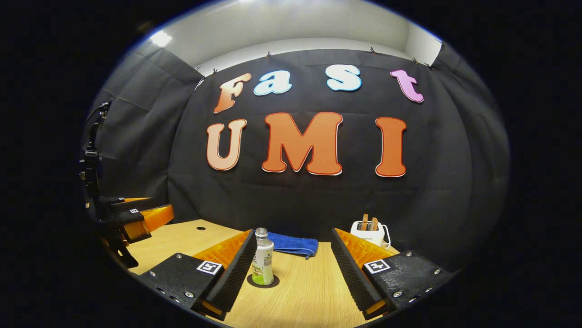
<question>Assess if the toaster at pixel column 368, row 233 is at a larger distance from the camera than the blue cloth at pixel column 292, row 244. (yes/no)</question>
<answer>no</answer>
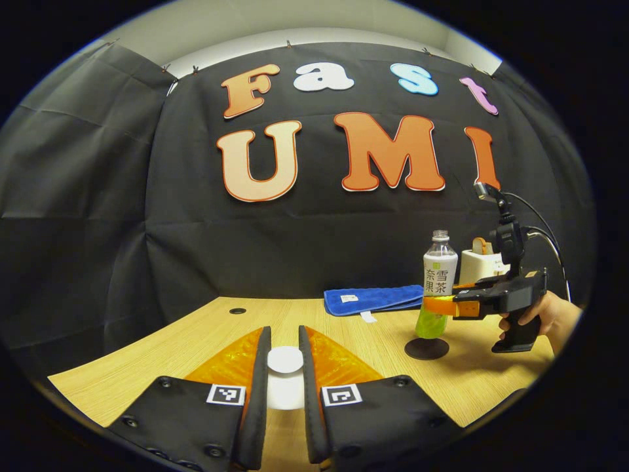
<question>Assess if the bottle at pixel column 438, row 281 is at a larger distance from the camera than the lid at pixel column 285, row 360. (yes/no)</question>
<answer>yes</answer>
